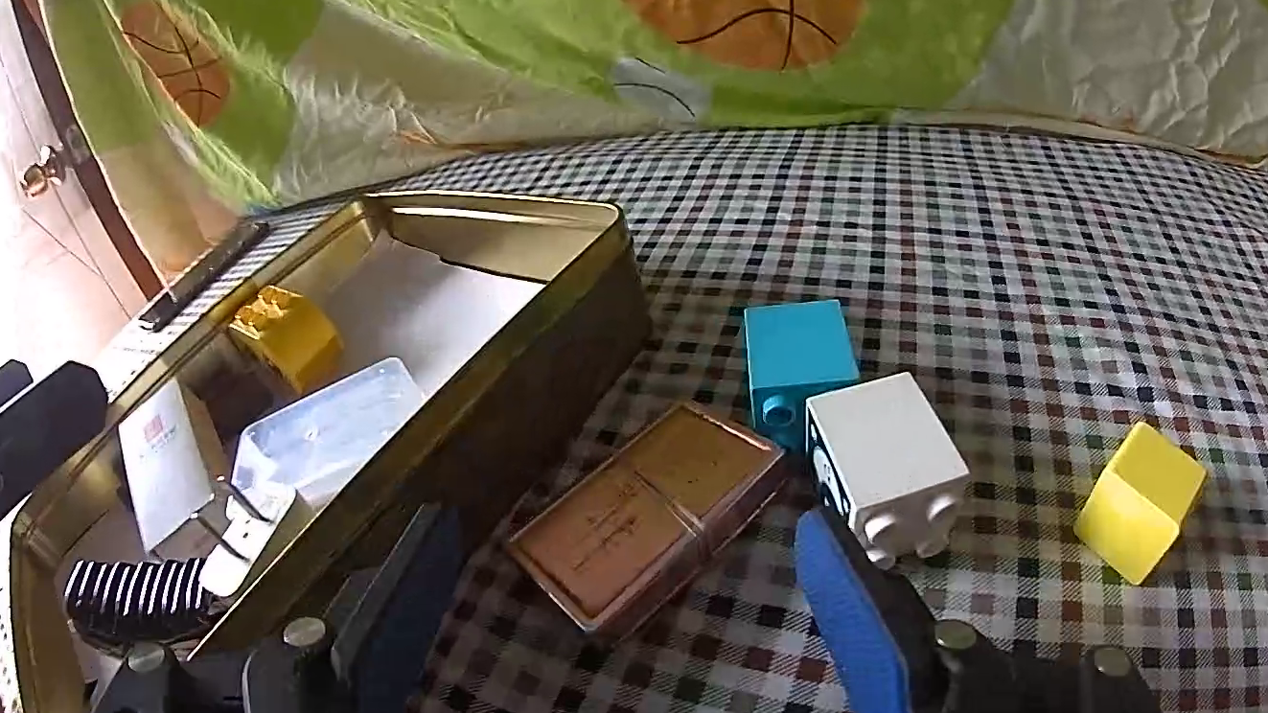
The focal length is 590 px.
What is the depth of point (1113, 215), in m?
0.224
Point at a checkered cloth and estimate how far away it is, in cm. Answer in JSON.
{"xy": [1051, 275], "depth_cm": 20.6}
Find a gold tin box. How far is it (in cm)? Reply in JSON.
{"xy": [524, 313], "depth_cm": 17.5}
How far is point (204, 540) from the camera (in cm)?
17.6
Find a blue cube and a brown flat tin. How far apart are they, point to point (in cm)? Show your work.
Blue cube: at (797, 361), depth ≈ 16.4 cm
Brown flat tin: at (649, 515), depth ≈ 15.2 cm
Gap in the image plane ≈ 5.9 cm
Depth gap = 16.4 − 15.2 = 1.2 cm
Total distance = √(gap in the image plane² + depth gap²) = √(5.9² + 1.2²) = 6.0 cm
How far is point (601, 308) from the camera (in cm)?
20.6
